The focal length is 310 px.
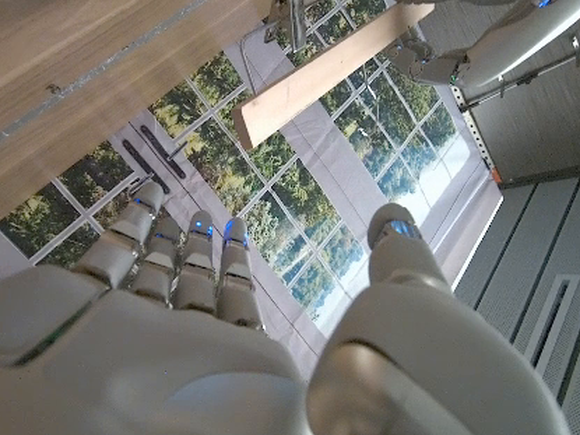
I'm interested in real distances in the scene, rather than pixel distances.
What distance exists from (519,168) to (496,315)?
1.047 m

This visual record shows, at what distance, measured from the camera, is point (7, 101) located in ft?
0.808

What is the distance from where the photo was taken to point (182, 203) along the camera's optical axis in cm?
62.0

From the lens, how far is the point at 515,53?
1.115 feet

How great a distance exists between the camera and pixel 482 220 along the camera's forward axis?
116.3 cm

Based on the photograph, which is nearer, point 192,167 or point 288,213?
point 192,167

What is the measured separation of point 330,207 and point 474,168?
2.044 ft

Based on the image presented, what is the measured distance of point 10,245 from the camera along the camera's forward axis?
45.6 centimetres

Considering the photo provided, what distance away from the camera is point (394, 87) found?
1010 millimetres

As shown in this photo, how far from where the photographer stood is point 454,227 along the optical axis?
1084mm

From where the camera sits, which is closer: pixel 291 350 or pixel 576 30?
pixel 291 350

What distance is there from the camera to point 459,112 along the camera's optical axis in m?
1.157

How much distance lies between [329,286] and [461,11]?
1754mm

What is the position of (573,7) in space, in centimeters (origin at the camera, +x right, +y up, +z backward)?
(22.8, 15.8, -30.8)

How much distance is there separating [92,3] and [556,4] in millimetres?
386

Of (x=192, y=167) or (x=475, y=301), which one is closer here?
(x=192, y=167)

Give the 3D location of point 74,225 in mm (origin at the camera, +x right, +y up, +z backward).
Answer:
(-392, -13, -511)
